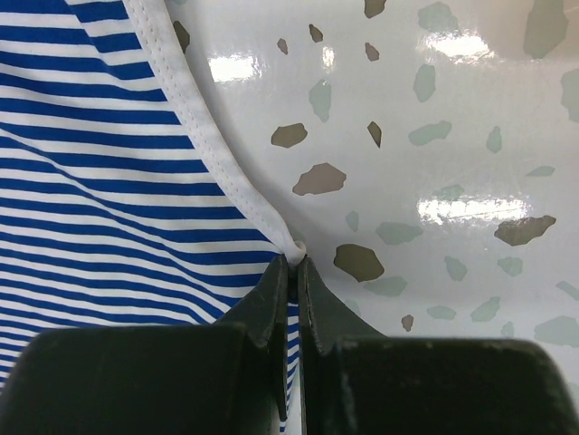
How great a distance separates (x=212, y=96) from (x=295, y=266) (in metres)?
0.07

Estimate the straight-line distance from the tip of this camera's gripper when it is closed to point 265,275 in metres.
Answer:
0.03

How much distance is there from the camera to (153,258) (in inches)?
6.46

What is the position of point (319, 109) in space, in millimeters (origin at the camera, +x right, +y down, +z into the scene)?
(8, -41, 127)

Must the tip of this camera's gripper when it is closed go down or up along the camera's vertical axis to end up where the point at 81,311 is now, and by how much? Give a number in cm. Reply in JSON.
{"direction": "down", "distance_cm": 2.8}

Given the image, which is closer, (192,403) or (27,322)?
(192,403)

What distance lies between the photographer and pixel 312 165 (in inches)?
5.34

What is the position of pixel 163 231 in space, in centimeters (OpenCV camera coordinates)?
(-5.7, 0.4, 15.1)

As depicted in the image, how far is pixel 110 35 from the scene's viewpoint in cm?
12.4

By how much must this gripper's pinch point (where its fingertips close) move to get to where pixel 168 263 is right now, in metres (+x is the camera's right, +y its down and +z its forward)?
(-0.057, 0.000, 0.014)

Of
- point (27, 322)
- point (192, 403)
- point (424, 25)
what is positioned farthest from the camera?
point (27, 322)

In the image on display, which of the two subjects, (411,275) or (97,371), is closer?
(97,371)

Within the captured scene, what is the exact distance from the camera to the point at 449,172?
5.00 inches

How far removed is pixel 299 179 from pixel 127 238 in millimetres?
86

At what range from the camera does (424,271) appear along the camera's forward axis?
0.14 m

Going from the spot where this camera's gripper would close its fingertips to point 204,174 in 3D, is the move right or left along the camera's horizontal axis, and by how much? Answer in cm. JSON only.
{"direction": "left", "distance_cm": 3.5}

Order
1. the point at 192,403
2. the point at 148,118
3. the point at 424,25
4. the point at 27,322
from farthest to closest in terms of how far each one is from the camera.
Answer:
the point at 27,322 → the point at 148,118 → the point at 424,25 → the point at 192,403

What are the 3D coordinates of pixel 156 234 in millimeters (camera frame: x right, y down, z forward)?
(-60, 5, 153)

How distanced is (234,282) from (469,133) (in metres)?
0.11

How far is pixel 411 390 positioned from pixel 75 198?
0.555ft

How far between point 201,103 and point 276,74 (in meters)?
0.03

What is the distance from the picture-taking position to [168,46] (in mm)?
122

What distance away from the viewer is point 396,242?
14.1cm

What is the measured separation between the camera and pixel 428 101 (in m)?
0.12

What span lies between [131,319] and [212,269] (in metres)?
0.06

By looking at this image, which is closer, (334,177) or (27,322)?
(334,177)

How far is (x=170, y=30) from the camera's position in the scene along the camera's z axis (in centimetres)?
12.1
